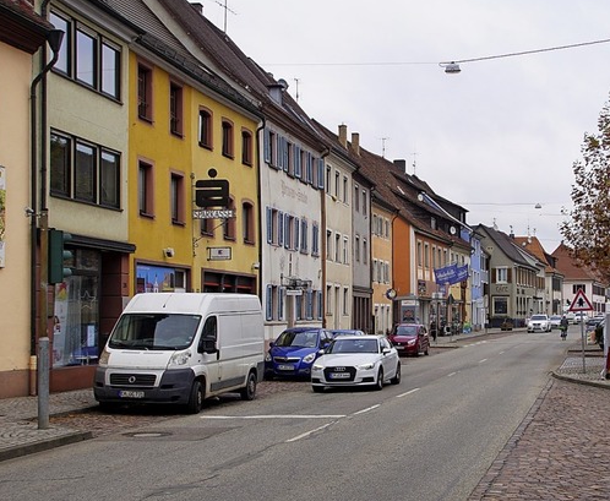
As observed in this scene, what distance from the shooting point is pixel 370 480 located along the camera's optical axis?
1085 centimetres

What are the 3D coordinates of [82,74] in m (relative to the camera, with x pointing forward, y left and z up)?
(25.02, 5.48, 4.35)

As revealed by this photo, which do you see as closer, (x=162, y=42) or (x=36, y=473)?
(x=36, y=473)

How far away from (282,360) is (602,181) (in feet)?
62.8

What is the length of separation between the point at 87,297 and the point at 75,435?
10728 millimetres

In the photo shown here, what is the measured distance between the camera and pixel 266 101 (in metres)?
40.4

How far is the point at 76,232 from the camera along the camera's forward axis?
24.1 meters

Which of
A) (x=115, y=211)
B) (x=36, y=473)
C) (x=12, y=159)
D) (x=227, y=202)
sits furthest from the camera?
(x=227, y=202)

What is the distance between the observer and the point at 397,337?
48.4 meters

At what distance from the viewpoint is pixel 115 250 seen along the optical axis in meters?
25.8

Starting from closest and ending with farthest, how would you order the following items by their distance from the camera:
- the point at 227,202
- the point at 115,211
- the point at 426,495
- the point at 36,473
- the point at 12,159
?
the point at 426,495, the point at 36,473, the point at 12,159, the point at 115,211, the point at 227,202

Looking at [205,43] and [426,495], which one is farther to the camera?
[205,43]

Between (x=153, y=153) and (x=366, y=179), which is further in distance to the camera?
(x=366, y=179)

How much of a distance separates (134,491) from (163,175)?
795 inches

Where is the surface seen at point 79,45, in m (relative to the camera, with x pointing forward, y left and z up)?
(24.95, 5.55, 5.02)

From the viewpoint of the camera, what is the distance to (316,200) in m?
48.5

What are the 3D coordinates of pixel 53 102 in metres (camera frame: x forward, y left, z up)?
(23.25, 5.77, 3.39)

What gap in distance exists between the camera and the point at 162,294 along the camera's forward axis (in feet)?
68.0

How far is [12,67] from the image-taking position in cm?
2151

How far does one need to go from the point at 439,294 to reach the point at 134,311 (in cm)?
5333

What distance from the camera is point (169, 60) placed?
29.5 m

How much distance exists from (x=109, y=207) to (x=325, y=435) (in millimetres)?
12341

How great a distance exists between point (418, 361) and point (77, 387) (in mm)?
22368
